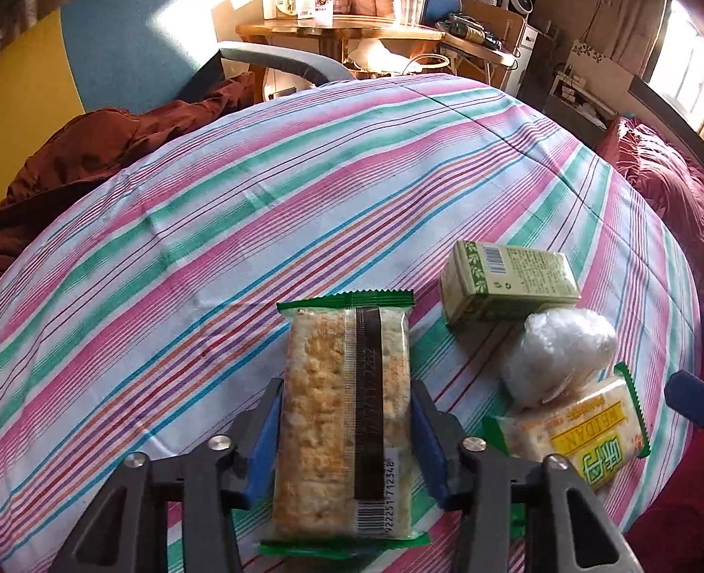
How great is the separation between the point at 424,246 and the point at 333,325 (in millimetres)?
81

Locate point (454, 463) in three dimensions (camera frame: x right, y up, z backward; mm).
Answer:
(28, -47, -67)

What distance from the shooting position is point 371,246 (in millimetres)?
165

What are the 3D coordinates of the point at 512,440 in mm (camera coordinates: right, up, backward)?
(66, -61, -97)

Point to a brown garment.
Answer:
[86, 162]

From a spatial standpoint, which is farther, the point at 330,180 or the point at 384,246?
the point at 330,180

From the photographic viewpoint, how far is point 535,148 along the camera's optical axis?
0.269 m

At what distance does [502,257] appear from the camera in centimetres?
12.8

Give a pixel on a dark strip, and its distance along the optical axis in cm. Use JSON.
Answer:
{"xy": [368, 405], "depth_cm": 9.7}

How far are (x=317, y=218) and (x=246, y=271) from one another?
0.175 ft

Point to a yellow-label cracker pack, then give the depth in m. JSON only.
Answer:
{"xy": [579, 438], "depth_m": 0.090}

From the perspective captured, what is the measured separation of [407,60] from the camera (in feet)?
2.452

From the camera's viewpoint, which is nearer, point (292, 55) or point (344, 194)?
point (344, 194)

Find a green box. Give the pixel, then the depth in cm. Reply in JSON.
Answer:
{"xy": [506, 279], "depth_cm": 12.1}

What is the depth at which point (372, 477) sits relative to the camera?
0.266 ft

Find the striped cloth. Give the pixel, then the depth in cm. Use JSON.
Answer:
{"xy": [255, 240], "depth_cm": 16.2}

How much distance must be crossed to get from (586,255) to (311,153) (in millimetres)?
233

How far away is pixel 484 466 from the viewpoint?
6.2 centimetres

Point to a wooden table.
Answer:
(339, 32)

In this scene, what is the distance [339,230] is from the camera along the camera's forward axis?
0.170m

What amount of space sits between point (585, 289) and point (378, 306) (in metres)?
0.159

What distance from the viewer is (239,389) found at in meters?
0.117
